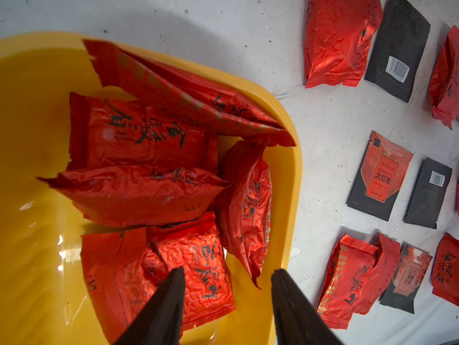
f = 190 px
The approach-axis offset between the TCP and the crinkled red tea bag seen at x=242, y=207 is 4.1 centimetres.
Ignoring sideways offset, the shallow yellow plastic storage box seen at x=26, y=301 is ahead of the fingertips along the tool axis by 1.3 centimetres.
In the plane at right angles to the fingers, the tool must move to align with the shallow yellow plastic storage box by 13.2 centimetres left and 3.9 centimetres down.
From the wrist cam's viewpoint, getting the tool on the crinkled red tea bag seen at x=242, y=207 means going up.
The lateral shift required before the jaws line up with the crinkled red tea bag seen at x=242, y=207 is 0.7 centimetres right.
